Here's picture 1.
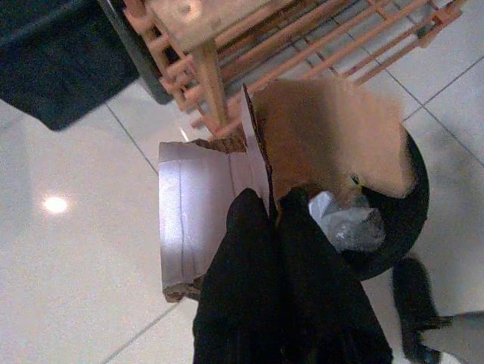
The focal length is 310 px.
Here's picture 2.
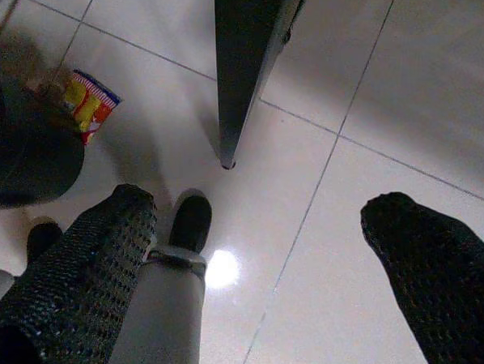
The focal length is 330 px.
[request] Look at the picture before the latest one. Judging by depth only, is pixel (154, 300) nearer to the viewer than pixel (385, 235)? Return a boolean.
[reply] False
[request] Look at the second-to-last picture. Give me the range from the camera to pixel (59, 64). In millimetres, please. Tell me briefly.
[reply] About 556 mm.
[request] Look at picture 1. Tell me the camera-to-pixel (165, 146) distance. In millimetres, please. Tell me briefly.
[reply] Roughly 143 mm from the viewpoint.
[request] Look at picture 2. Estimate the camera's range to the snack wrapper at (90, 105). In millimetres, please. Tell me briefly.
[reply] Maybe 599 mm.
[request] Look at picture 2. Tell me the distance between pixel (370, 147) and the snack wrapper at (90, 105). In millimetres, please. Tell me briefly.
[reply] Around 536 mm, point to point.
